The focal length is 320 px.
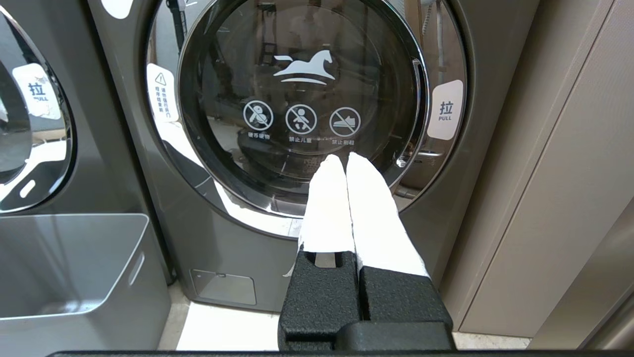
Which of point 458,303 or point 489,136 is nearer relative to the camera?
point 489,136

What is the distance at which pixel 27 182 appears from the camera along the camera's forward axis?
0.680m

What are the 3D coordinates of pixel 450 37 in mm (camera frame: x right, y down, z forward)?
(197, -211, 468)

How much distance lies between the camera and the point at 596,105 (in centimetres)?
47.8

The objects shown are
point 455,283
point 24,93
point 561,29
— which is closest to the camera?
point 561,29

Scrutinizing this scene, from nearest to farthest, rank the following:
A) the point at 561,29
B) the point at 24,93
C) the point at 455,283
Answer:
the point at 561,29 < the point at 24,93 < the point at 455,283

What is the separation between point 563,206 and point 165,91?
73.5cm

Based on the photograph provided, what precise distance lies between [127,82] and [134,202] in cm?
30.8

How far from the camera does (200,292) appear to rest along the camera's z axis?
2.800ft

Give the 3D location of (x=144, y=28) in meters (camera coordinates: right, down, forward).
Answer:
(-0.268, -0.238, 0.495)

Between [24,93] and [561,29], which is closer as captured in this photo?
[561,29]

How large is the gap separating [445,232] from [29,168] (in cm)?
87.9

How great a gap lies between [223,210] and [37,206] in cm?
43.6

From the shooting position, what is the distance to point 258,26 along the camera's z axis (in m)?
0.484

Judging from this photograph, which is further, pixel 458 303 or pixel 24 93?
pixel 458 303

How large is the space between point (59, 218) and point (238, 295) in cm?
45.2

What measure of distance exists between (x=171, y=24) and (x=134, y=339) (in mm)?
617

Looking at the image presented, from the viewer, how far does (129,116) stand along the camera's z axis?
1.965ft

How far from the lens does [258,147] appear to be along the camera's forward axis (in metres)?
0.589

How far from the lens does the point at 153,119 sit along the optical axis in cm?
57.2

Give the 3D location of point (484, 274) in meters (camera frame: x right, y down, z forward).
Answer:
(0.371, 0.207, 0.703)

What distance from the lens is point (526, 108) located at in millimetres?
525

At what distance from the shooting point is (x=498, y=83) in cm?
50.5
